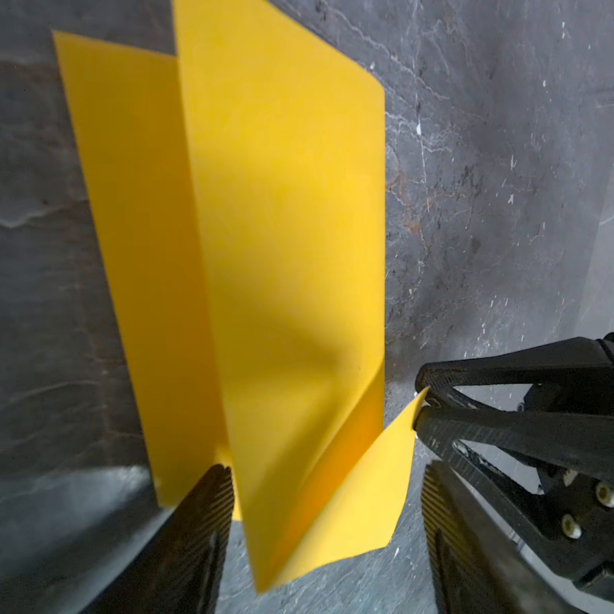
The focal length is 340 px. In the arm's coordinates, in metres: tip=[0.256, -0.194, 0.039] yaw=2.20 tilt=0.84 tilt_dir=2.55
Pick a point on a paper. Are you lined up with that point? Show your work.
Paper: pixel (279, 239)
Spot straight below the gripper: (269, 449)
Gap right in the image: about 0.004 m
Gap up in the image: about 0.063 m
Image right, in the arm's axes = (cos(yaw), sin(yaw)) = (cos(2.20), sin(2.20)) = (-0.589, 0.808)
Image up, in the arm's axes = (-sin(yaw), cos(yaw)) = (-0.808, -0.589)
Move = gap right * image right + gap up * image up = 0.004 * (-0.589, 0.808) + 0.063 * (-0.808, -0.589) = (-0.053, -0.034) m
New position = tip + move = (0.256, -0.194) + (-0.053, -0.034) = (0.203, -0.228) m
Distance to move = sqrt((-0.053)^2 + (-0.034)^2) = 0.063 m
Lined up (within 0.02 m)? 0.063 >= 0.02, so no
